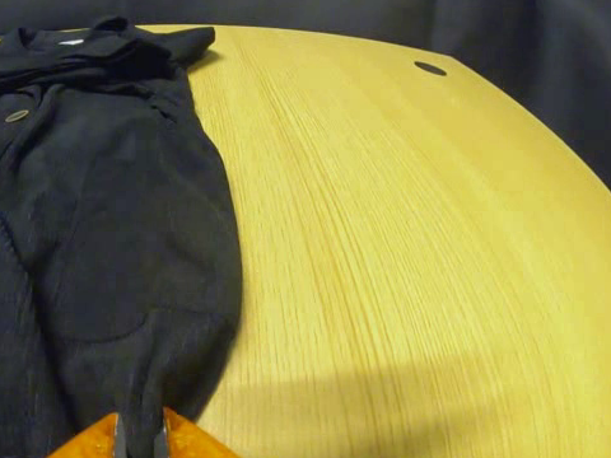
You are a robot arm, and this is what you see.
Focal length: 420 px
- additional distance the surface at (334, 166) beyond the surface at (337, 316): 98mm.
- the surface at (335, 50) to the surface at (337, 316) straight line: 503mm.
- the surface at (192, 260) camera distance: 185mm.
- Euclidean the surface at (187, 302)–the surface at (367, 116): 275mm.
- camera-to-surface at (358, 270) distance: 213mm.
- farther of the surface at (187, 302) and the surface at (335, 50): The surface at (335, 50).
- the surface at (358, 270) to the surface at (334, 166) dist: 101mm.
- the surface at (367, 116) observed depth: 371mm.
